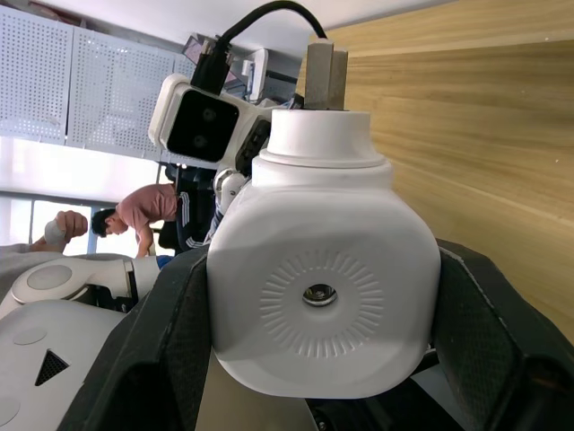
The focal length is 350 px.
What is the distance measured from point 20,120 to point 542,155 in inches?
56.16

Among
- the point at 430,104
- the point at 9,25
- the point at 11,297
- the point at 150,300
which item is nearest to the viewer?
the point at 150,300

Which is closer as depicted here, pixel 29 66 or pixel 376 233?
pixel 376 233

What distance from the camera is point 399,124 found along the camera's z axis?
0.499 metres

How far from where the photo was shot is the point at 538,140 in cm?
32.4

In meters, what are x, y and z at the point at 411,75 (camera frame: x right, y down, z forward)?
(0.173, -0.192, 0.488)

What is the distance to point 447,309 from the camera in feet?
0.269

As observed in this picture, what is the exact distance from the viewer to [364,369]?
8.8 centimetres

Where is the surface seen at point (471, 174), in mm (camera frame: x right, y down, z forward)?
(203, -42, 385)

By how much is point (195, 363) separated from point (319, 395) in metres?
0.035

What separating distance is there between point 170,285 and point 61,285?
317 millimetres

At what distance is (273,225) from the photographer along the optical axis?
76 millimetres

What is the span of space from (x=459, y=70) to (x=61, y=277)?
0.489m

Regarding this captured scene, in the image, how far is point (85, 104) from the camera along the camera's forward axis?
3.918 feet

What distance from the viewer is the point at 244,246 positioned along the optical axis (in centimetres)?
7.8

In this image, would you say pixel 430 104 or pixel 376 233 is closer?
pixel 376 233

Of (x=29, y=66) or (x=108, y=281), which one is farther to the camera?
(x=29, y=66)

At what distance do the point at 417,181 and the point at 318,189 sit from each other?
411mm

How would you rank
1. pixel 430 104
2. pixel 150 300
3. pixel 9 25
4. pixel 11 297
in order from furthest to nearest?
1. pixel 9 25
2. pixel 430 104
3. pixel 11 297
4. pixel 150 300

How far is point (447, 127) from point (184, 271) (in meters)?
0.423

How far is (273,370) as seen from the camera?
0.088m

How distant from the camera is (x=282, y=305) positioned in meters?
0.084

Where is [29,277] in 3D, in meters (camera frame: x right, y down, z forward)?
(-0.240, 0.060, 0.321)
